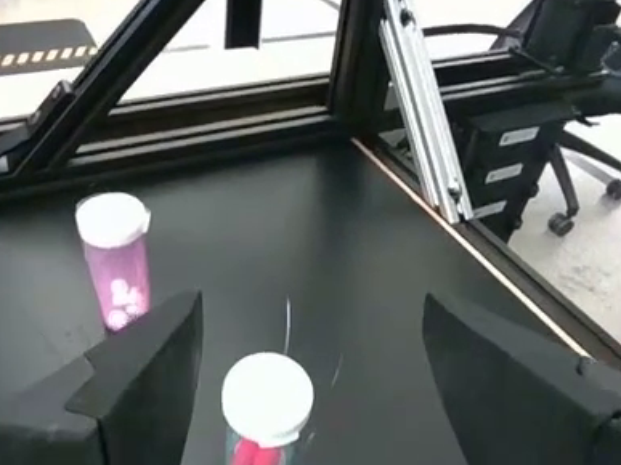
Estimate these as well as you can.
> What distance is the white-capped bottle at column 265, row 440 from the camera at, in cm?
14.2 cm
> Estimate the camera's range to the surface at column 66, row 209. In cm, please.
28.2 cm
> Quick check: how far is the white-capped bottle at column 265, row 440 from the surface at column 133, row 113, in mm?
266 mm
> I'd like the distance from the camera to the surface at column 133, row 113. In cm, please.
34.2 cm
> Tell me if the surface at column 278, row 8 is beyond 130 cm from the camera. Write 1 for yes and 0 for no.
1
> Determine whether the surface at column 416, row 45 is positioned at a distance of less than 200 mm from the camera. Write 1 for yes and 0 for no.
0
